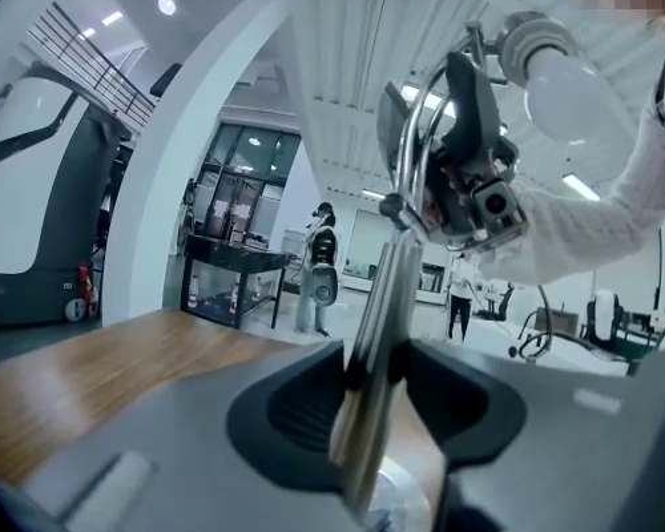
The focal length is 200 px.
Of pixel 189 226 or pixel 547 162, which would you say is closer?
pixel 547 162

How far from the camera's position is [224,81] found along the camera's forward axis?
73.6 cm

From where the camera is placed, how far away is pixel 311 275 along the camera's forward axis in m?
2.176

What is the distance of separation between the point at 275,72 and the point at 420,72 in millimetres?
4274

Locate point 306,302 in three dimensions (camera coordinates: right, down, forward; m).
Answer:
(-0.294, 0.411, 2.277)

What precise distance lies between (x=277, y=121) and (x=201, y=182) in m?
2.981

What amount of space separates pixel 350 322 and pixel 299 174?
158.79 inches

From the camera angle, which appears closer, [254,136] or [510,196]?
[510,196]

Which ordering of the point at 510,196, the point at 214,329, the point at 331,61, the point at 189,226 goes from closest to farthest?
the point at 510,196
the point at 214,329
the point at 331,61
the point at 189,226

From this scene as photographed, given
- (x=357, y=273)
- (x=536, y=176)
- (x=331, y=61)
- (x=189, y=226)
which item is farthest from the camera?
(x=357, y=273)

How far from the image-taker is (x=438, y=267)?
17.384ft

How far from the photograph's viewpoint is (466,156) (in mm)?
135

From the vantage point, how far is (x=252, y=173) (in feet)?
17.945

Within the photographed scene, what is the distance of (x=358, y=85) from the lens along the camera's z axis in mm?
1624

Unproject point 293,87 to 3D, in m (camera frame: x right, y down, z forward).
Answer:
(-0.495, -1.845, 1.643)

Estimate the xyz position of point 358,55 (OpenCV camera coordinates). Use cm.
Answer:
(14.6, -190.6, 123.8)

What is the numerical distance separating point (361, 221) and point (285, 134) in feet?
11.657

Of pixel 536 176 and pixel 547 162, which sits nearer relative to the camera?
pixel 547 162

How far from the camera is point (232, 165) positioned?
5.494 metres

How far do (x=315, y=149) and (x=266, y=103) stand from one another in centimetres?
339.0

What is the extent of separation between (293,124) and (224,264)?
5425 mm

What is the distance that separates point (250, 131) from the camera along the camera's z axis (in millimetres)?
5382

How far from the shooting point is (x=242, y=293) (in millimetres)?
1239
